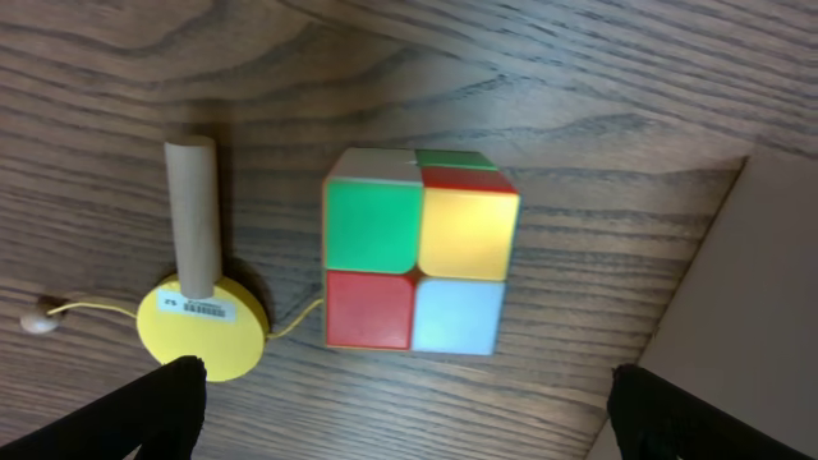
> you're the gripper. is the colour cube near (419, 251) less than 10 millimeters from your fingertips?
No
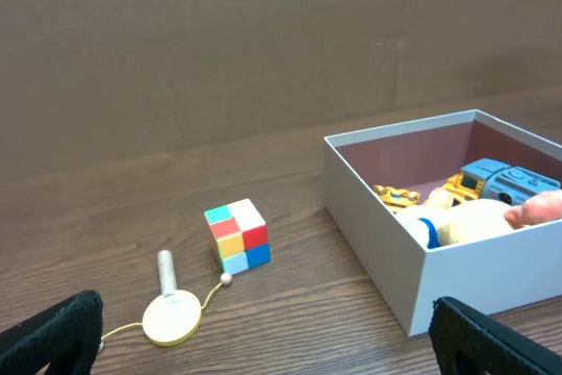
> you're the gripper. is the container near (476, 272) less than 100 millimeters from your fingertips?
No
